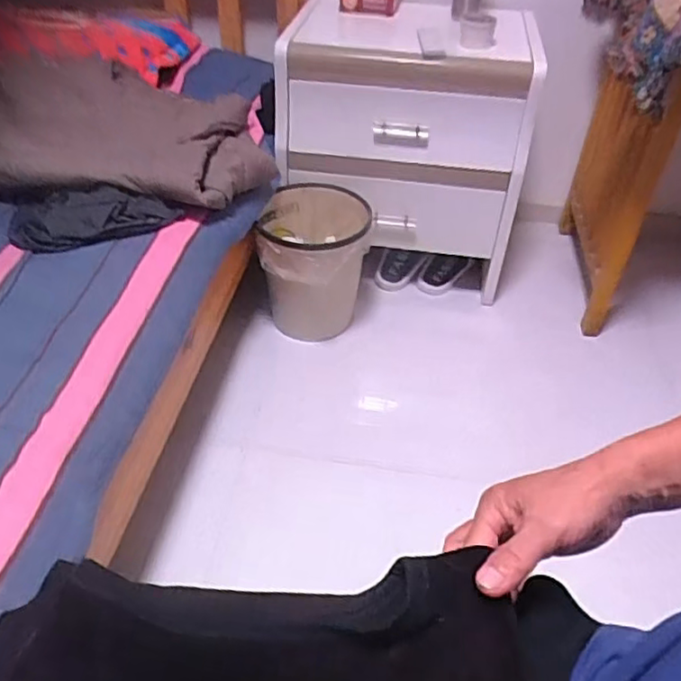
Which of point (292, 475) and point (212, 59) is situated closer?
point (292, 475)

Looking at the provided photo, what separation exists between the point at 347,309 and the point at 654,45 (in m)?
0.689

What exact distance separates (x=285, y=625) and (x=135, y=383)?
1.507 feet

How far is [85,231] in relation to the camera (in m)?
0.931

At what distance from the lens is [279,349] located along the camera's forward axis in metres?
1.297

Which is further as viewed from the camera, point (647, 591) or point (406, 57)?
point (406, 57)

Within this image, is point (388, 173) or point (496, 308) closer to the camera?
point (388, 173)

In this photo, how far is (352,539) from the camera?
3.614 feet

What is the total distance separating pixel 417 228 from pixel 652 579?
83.6 cm

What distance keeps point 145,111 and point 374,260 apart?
0.578 meters

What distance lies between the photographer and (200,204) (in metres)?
1.004

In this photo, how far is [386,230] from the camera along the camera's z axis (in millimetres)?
1334

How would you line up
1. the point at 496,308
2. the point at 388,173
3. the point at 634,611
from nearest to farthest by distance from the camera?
the point at 634,611, the point at 388,173, the point at 496,308

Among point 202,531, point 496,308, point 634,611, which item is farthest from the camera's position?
point 496,308

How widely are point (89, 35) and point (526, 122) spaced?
0.859 m

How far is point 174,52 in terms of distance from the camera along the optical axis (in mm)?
1277

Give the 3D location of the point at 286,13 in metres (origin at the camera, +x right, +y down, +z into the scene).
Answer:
(-0.119, -0.715, 1.368)

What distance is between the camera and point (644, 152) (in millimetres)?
1356

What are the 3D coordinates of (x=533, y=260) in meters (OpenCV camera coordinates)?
(0.470, -0.194, 1.522)

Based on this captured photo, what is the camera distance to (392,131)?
119.9 cm

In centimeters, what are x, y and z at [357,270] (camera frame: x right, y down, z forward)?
(3.2, -13.3, 119.0)

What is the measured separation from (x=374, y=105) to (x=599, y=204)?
2.106 ft

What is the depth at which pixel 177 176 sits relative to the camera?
3.146 ft
